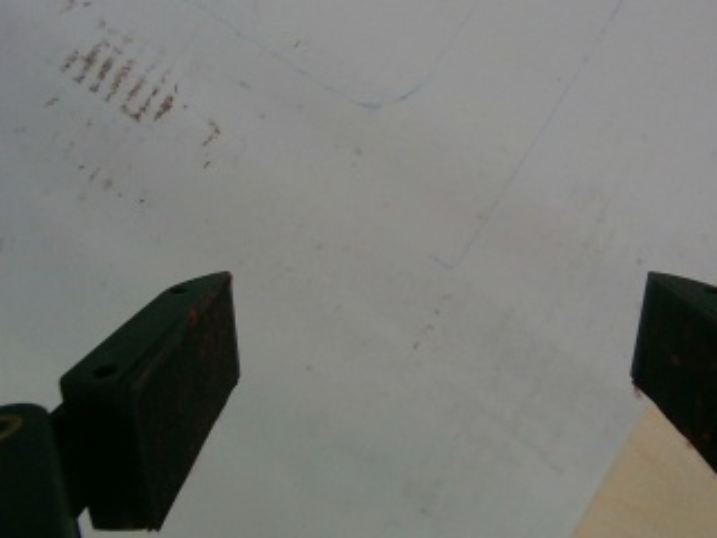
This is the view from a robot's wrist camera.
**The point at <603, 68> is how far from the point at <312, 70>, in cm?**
16.7

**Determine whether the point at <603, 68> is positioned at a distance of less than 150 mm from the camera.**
no

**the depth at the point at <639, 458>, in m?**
0.233

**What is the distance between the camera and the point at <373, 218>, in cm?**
26.5

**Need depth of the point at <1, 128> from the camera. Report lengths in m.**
0.292

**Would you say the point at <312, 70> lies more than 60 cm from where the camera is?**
no

